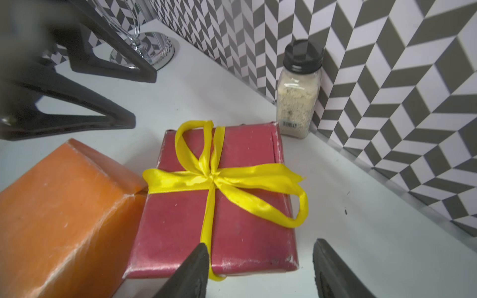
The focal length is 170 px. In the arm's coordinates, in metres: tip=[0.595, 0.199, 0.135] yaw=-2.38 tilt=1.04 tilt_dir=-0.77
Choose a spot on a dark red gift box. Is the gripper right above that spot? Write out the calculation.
Dark red gift box: at (178, 212)
Spot straight below the gripper: (252, 259)
Gap right in the picture ≈ -0.063 m
Gap up in the picture ≈ 0.028 m
Picture right, in the arm's axes = (cos(yaw), sin(yaw)) = (cos(-2.38), sin(-2.38)) = (-0.724, -0.690)
Picture up, in the arm's axes = (-sin(yaw), cos(yaw)) = (0.690, -0.724)
Move = gap right × picture right + gap up × picture up = -0.063 × (-0.724, -0.690) + 0.028 × (0.690, -0.724) = (0.065, 0.023) m
Target = tip + move = (0.595, 0.199) + (0.065, 0.023) = (0.660, 0.222) m
Distance to move = √(0.065² + 0.023²) = 0.069 m
Lined up (within 0.02 m)? 0.069 ≥ 0.02, so no
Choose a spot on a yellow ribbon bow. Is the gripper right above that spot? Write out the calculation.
Yellow ribbon bow: at (272, 177)
Spot straight below the gripper: (252, 259)
Gap right in the picture ≈ 0.022 m
Gap up in the picture ≈ 0.059 m
Picture right, in the arm's axes = (cos(yaw), sin(yaw)) = (cos(-2.38), sin(-2.38)) = (-0.724, -0.690)
Picture up, in the arm's axes = (-sin(yaw), cos(yaw)) = (0.690, -0.724)
Move = gap right × picture right + gap up × picture up = 0.022 × (-0.724, -0.690) + 0.059 × (0.690, -0.724) = (0.025, -0.058) m
Target = tip + move = (0.595, 0.199) + (0.025, -0.058) = (0.620, 0.141) m
Distance to move = √(0.025² + (-0.058)²) = 0.063 m
Lined up (within 0.02 m)? 0.063 ≥ 0.02, so no
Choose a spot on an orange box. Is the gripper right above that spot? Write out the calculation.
Orange box: at (72, 207)
Spot straight below the gripper: (252, 259)
Gap right in the picture ≈ -0.167 m
Gap up in the picture ≈ 0.034 m
Picture right, in the arm's axes = (cos(yaw), sin(yaw)) = (cos(-2.38), sin(-2.38)) = (-0.724, -0.690)
Picture up, in the arm's axes = (-sin(yaw), cos(yaw)) = (0.690, -0.724)
Move = gap right × picture right + gap up × picture up = -0.167 × (-0.724, -0.690) + 0.034 × (0.690, -0.724) = (0.144, 0.091) m
Target = tip + move = (0.595, 0.199) + (0.144, 0.091) = (0.739, 0.290) m
Distance to move = √(0.144² + 0.091²) = 0.170 m
Lined up (within 0.02 m)? 0.170 ≥ 0.02, so no
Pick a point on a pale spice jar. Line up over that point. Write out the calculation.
Pale spice jar: at (300, 77)
Spot straight below the gripper: (252, 259)
Gap right in the picture ≈ 0.066 m
Gap up in the picture ≈ 0.181 m
Picture right, in the arm's axes = (cos(yaw), sin(yaw)) = (cos(-2.38), sin(-2.38)) = (-0.724, -0.690)
Picture up, in the arm's axes = (-sin(yaw), cos(yaw)) = (0.690, -0.724)
Move = gap right × picture right + gap up × picture up = 0.066 × (-0.724, -0.690) + 0.181 × (0.690, -0.724) = (0.077, -0.177) m
Target = tip + move = (0.595, 0.199) + (0.077, -0.177) = (0.672, 0.022) m
Distance to move = √(0.077² + (-0.177)²) = 0.193 m
Lined up already (within 0.02 m)? 0.193 ≥ 0.02, so no
